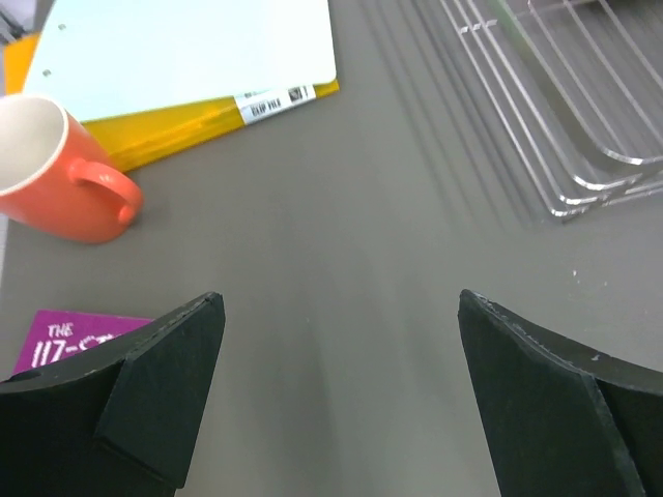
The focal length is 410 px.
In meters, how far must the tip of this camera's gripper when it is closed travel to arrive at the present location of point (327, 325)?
0.151

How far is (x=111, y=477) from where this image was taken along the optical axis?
3.12 inches

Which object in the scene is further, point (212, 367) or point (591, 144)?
point (591, 144)

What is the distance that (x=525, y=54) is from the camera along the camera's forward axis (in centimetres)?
24.1

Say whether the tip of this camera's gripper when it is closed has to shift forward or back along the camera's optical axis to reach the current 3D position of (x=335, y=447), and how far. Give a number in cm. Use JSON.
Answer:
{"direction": "forward", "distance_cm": 11.5}

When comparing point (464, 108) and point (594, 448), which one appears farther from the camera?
point (464, 108)

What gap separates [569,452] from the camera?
0.076m

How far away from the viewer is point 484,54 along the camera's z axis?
37.5cm

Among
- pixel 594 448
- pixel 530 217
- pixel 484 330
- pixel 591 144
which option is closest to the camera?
pixel 594 448

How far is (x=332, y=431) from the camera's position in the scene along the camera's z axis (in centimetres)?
26.8

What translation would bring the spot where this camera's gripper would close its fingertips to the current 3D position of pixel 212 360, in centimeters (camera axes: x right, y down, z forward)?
(-4.3, 1.9, -1.2)

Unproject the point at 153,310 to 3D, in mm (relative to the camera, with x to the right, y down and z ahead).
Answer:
(-143, 48, 314)

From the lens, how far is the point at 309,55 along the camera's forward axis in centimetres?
38.1

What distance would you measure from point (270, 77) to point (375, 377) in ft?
0.914

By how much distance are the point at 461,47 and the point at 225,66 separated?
22.6cm

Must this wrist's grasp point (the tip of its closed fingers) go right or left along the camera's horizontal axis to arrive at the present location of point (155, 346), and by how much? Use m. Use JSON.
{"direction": "left", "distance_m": 0.044}

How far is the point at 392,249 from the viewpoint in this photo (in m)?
0.314

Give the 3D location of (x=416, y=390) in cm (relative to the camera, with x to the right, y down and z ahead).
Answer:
(5.4, 9.6, 27.3)

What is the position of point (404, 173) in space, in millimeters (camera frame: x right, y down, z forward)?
(57, -63, 338)

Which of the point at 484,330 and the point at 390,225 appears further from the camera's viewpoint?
the point at 390,225

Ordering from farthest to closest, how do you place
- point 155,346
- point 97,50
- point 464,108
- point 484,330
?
point 97,50 > point 464,108 > point 484,330 > point 155,346

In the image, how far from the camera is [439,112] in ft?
1.175

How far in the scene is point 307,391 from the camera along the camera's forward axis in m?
0.280

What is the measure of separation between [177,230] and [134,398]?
274 millimetres

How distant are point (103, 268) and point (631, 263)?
410 millimetres

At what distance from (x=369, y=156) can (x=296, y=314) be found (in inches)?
5.81

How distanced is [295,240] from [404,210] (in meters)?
0.090
